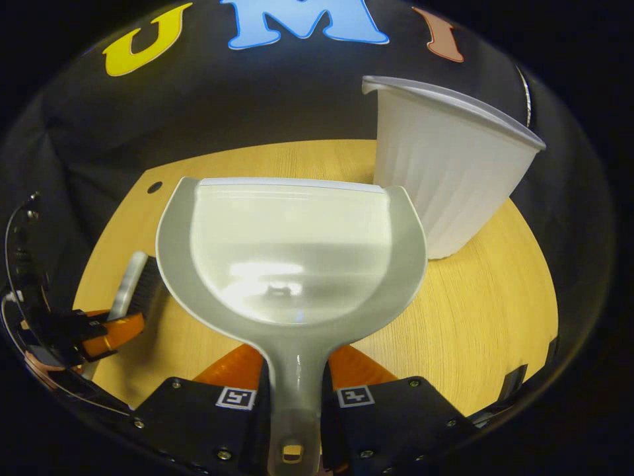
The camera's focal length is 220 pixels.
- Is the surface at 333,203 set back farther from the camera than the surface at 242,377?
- yep
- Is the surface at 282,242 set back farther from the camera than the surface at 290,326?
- yep
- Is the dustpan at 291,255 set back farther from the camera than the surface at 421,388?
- yep
